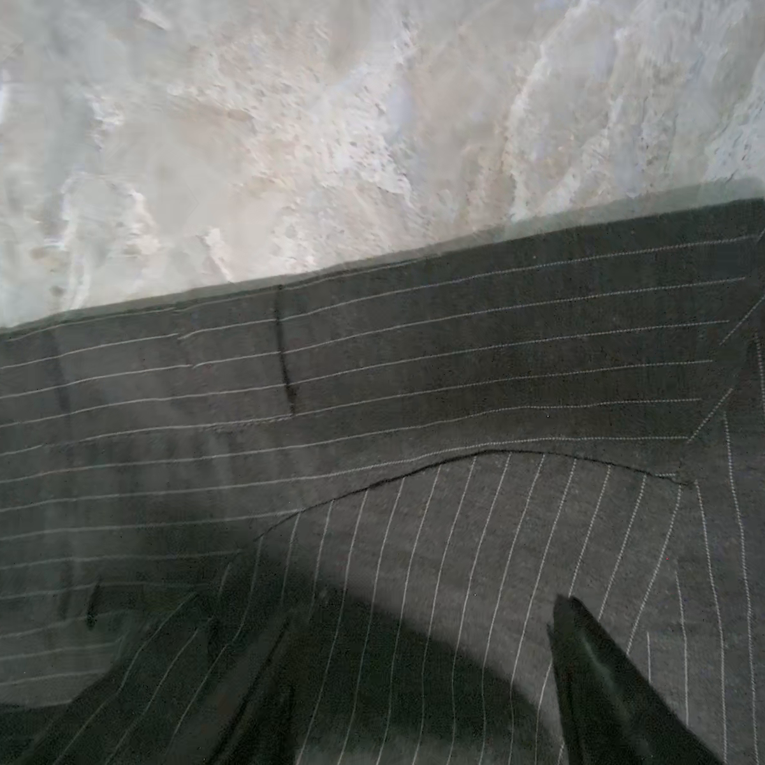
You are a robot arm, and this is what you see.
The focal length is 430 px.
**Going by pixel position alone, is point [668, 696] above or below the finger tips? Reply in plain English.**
In the image, point [668, 696] is below the finger tips.

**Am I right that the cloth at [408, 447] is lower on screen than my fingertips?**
No.

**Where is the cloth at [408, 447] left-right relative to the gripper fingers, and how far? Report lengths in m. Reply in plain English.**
Around 0.005 meters left.

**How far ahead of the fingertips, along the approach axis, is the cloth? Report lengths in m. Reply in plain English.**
Estimated 0.074 meters.

